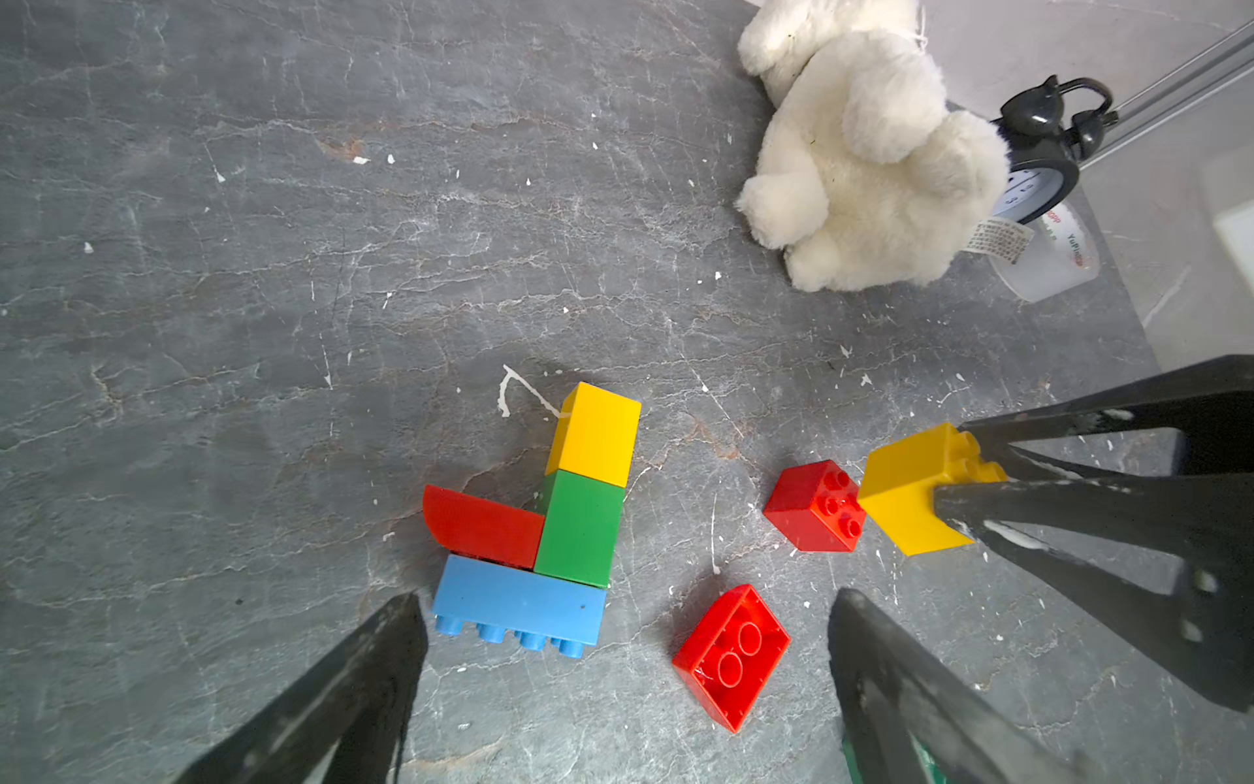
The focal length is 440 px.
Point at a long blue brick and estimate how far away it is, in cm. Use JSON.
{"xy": [533, 605], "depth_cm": 16.7}
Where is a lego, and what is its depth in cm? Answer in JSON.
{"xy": [729, 657], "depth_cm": 20.3}
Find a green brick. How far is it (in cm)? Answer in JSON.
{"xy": [581, 504], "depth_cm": 18.5}
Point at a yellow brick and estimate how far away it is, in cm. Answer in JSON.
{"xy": [594, 439], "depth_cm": 19.6}
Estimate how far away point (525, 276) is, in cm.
24.2
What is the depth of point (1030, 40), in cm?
50.8
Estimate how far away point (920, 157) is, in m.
0.25
